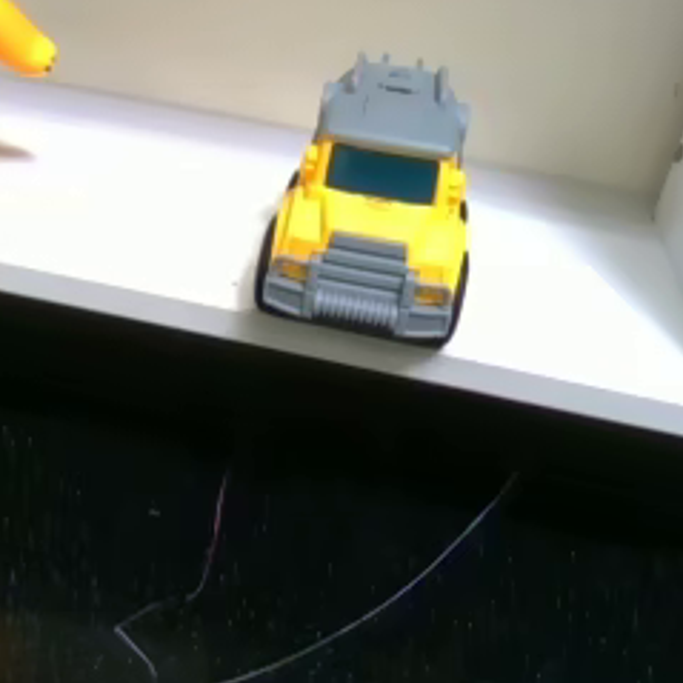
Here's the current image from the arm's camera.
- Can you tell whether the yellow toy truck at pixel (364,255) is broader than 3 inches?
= no
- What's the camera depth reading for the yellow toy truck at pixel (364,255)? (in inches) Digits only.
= 10.3
